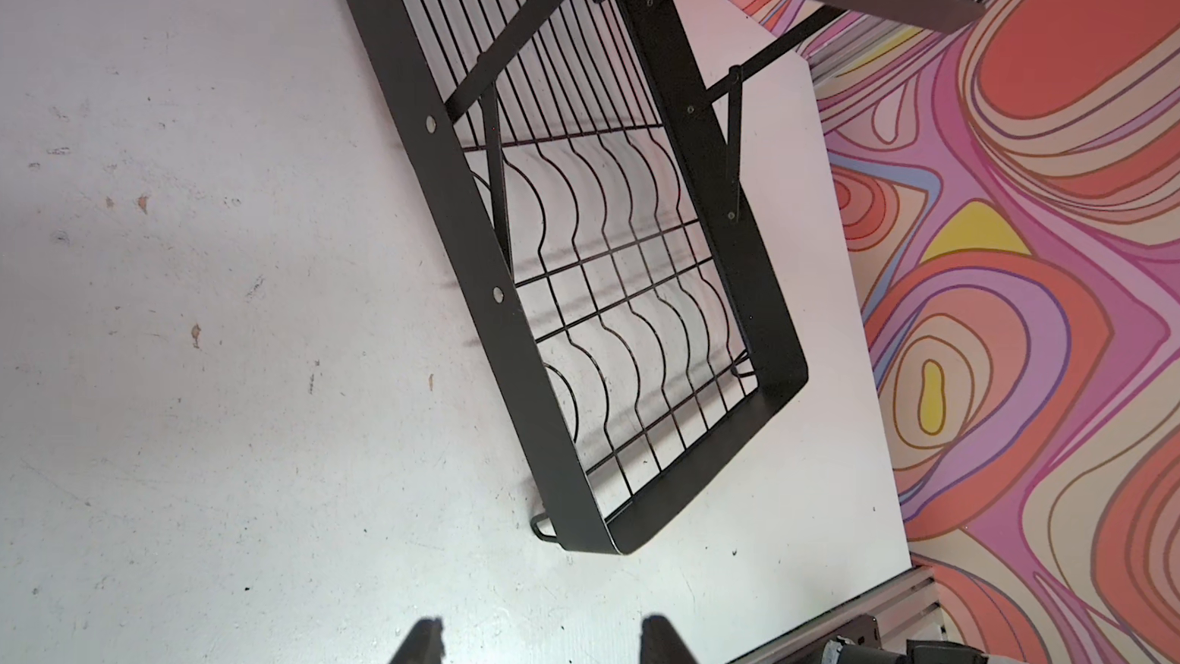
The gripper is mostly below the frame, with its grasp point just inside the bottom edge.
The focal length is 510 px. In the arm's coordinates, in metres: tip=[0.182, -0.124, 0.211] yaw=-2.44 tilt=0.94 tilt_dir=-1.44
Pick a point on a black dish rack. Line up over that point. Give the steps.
Black dish rack: at (549, 99)
Spot straight below the gripper: (291, 570)
Offset right in the picture ≈ 0.151 m
Offset up in the picture ≈ 0.327 m
Picture right, in the arm's axes = (cos(yaw), sin(yaw)) = (cos(-2.44), sin(-2.44)) = (-0.764, -0.645)
Picture up, in the arm's axes = (-sin(yaw), cos(yaw)) = (0.645, -0.764)
Move = offset right · picture right + offset up · picture up = 0.151 · (-0.764, -0.645) + 0.327 · (0.645, -0.764) = (0.096, -0.347) m
Goal = tip + move = (0.182, -0.124) + (0.096, -0.347) = (0.278, -0.471) m
Length of the move = √(0.096² + (-0.347)²) = 0.360 m
Lined up already (within 0.02 m)? 0.360 ≥ 0.02, so no
